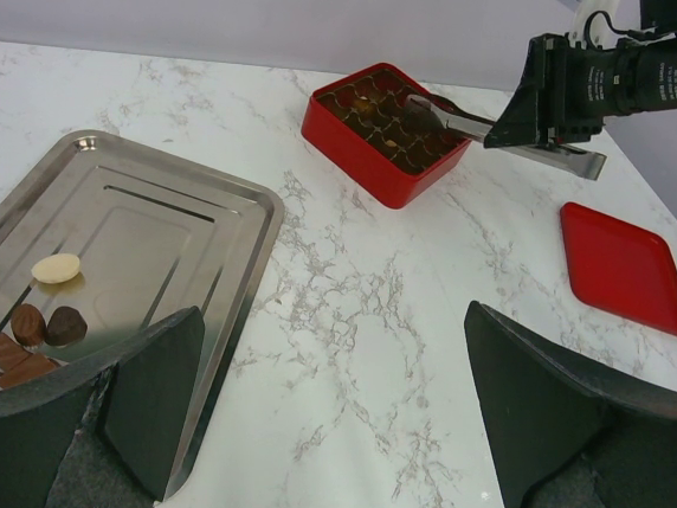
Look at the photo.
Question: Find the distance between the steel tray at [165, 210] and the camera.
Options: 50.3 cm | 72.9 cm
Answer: 50.3 cm

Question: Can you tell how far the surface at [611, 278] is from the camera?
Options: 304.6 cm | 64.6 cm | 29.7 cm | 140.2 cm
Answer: 64.6 cm

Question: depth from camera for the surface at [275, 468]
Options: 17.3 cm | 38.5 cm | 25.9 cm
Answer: 38.5 cm

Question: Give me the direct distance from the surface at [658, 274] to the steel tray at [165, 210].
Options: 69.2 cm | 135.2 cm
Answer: 69.2 cm

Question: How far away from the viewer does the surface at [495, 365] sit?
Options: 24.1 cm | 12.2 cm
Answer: 12.2 cm

